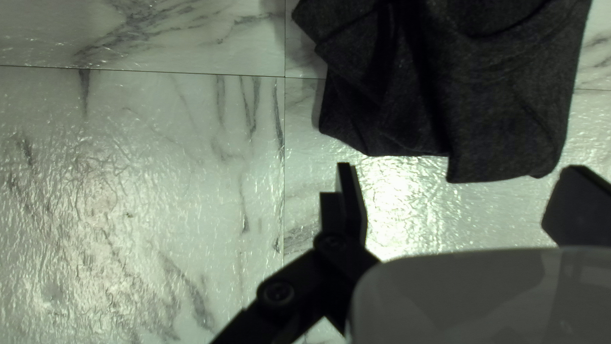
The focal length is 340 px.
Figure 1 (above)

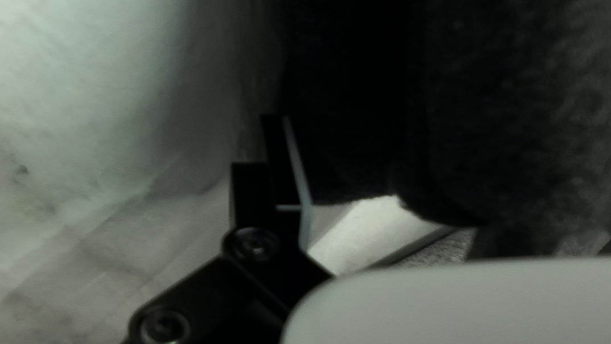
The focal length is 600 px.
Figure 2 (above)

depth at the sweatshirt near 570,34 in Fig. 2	93 millimetres.
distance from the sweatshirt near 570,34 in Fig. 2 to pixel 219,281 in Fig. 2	66 millimetres.
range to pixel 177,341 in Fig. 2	92 millimetres.
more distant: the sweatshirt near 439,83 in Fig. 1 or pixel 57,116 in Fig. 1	Pixel 57,116 in Fig. 1.
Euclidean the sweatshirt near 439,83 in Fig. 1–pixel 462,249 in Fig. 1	177 millimetres.
